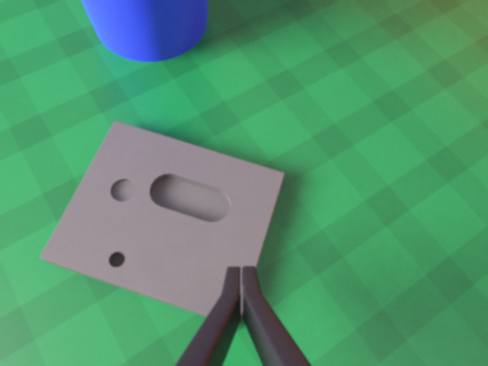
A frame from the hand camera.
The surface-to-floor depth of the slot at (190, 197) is 0.7 cm.
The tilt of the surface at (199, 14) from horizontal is 86°.
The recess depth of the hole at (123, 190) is 0.3 cm.
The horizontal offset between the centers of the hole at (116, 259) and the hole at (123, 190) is 4.1 cm.
